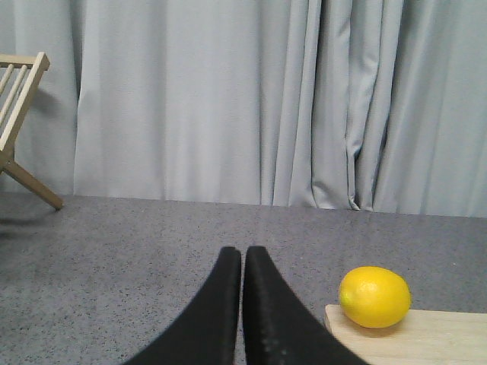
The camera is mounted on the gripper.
Query: In image terms, is the lemon left of the end effector? Answer in JSON.
Result: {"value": false}
Query: Tell me whether the hand should shift up or down, as the wrist camera sees it, to point at the lemon. Answer in JSON.
Result: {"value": "down"}
Query: Estimate how much forward motion is left before the fingertips draw even with the lemon. Use cm. Answer in JSON.
Result: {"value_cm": 22.8}
